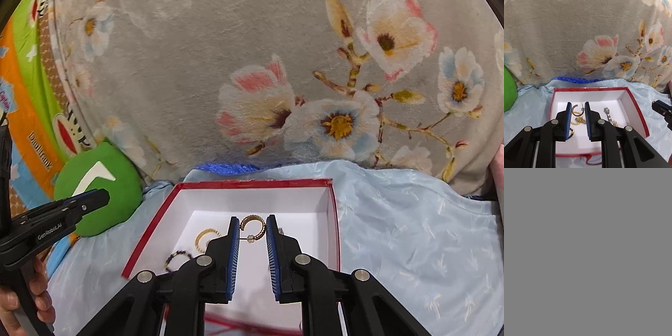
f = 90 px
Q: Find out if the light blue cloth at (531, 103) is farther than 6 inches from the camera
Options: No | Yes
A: Yes
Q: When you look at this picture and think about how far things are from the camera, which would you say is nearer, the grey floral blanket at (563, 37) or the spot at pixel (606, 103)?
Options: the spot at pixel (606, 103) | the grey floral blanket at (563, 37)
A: the grey floral blanket at (563, 37)
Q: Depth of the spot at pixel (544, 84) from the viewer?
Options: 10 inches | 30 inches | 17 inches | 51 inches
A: 17 inches
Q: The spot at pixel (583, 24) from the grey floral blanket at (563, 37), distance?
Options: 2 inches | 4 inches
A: 4 inches
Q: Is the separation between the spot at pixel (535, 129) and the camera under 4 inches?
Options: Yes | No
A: Yes
